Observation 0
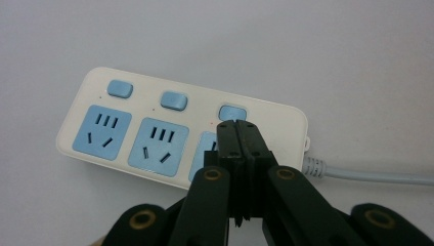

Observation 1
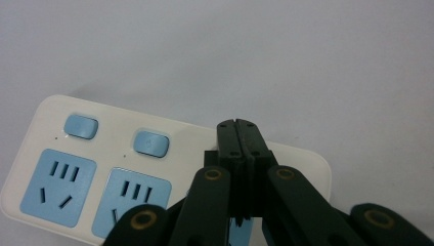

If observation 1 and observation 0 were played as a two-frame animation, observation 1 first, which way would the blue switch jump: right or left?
right

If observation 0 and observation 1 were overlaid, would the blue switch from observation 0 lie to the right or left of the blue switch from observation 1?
right

